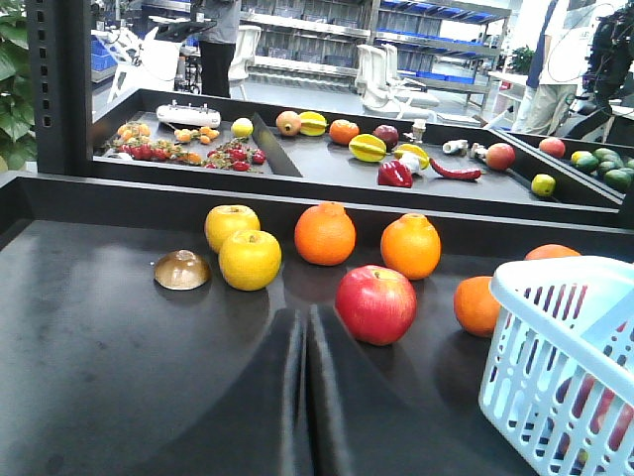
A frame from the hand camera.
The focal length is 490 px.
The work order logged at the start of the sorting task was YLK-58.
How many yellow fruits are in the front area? There are two yellow fruits in the front area.
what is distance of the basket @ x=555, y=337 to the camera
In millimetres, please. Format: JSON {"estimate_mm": 414}
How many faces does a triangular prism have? Five faces
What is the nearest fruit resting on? A flat black surface
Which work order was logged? The work order logged was YLK-58.
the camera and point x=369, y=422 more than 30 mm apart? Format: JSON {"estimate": true}
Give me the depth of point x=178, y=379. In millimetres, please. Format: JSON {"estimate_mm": 526}
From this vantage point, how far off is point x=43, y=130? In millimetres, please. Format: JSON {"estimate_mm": 807}
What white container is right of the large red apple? Basket
